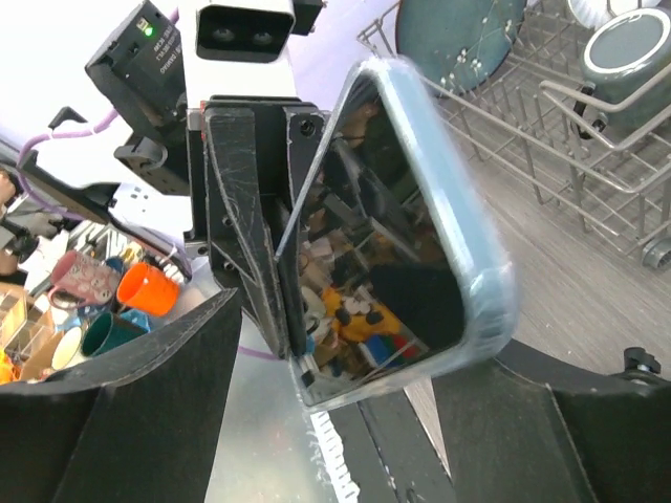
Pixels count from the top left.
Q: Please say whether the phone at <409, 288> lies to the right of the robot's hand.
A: Yep
